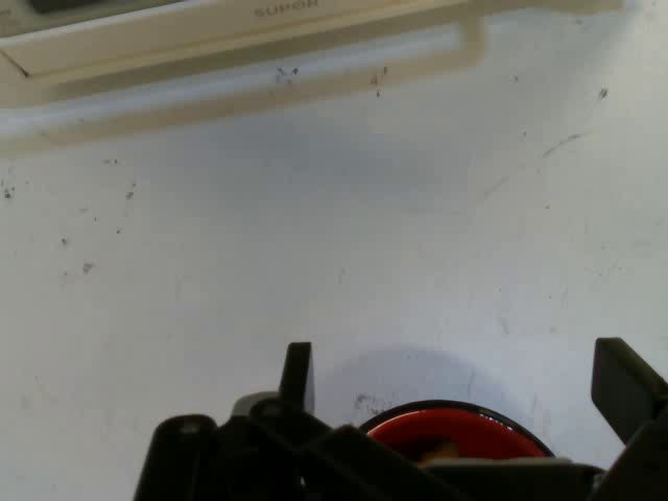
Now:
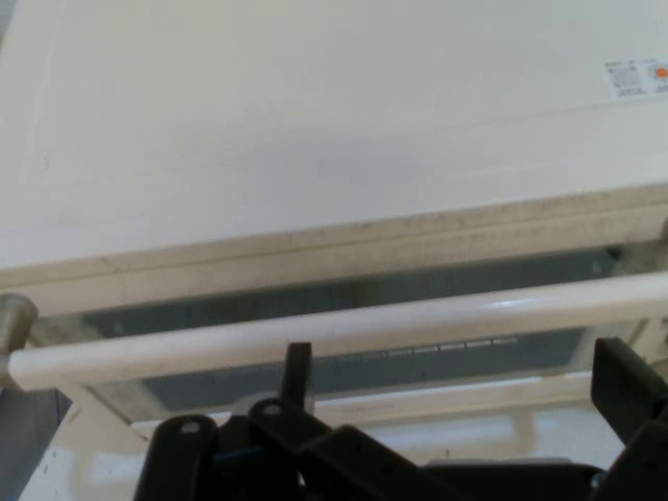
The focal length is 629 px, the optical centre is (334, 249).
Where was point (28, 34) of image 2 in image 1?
out of view
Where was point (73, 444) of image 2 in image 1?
out of view
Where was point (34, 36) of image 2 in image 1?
out of view
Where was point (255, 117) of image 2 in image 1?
out of view
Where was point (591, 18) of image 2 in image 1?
out of view
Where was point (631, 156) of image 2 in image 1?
out of view
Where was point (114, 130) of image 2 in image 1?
out of view
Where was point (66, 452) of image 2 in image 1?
out of view
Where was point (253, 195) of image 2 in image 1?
out of view
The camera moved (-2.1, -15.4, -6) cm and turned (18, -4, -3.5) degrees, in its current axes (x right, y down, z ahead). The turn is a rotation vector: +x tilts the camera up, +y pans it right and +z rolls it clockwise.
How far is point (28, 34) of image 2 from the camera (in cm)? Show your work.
In image 1: out of view, so can't triangulate
Depth ≈ 43.0 cm
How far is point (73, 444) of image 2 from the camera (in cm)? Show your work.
In image 1: out of view, so can't triangulate
Depth ≈ 55.2 cm
